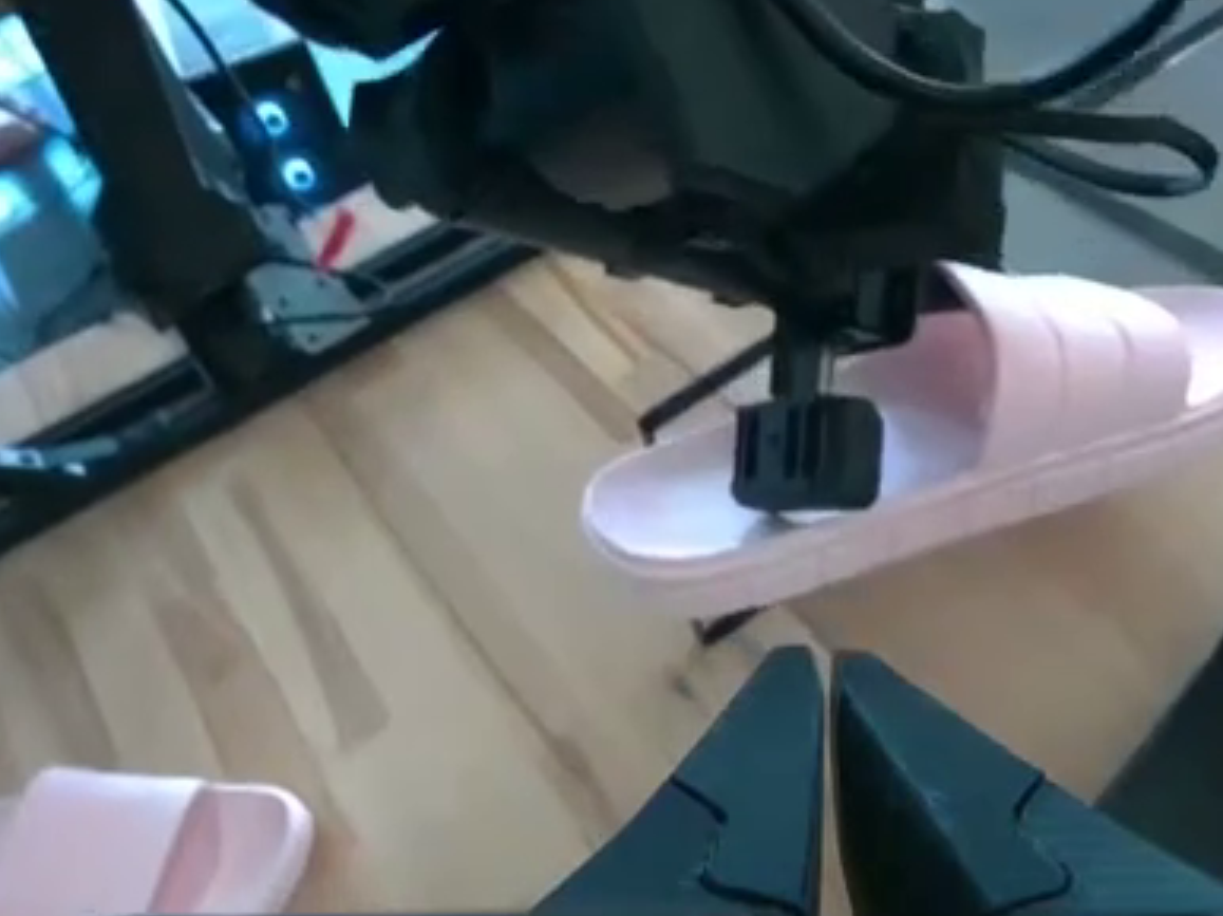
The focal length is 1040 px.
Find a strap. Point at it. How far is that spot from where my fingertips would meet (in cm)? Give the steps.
Where the fingertips would meet: pixel (849, 692), depth ≈ 10.9 cm
Strap: pixel (90, 841), depth ≈ 46.6 cm
Ahead = object depth - fingertip depth = 46.6 - 10.9 = 35.7 cm
Right of the fingertips ≈ -31.0 cm
Down from the fingertips ≈ 12.9 cm
Distance = √(ahead² + right² + down²) = √(35.7² + (-31.0)² + 12.9²) = 49.0 cm
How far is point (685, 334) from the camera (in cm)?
71.2
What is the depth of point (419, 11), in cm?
23.0
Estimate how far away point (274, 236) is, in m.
0.781
